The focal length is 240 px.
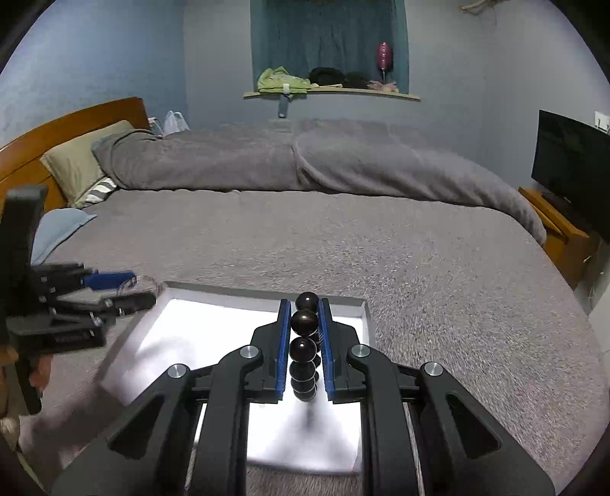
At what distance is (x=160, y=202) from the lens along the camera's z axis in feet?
2.180

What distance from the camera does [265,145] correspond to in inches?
28.27

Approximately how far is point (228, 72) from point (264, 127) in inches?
54.56

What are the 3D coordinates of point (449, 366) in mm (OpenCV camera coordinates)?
(165, 130, 201)

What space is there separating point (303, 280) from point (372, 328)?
142 mm

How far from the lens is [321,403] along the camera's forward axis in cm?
19.3

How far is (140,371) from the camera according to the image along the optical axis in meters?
0.214

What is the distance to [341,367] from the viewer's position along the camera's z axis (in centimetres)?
7.5

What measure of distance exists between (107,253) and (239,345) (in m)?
0.472

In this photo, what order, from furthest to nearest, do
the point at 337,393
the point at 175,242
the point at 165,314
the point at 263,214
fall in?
the point at 263,214 > the point at 175,242 > the point at 165,314 > the point at 337,393

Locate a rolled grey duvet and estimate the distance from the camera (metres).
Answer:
[305, 160], 0.618 metres

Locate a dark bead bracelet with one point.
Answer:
(304, 349)

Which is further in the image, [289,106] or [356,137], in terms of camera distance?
[289,106]

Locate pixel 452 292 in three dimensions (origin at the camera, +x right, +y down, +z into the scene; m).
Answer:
(0.223, 0.063, 0.293)

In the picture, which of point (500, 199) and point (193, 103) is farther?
point (193, 103)

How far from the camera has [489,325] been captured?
232 millimetres

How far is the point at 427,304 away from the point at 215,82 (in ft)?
8.195

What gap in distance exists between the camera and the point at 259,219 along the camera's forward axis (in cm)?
51.8

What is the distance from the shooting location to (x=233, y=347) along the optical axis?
25.5 cm
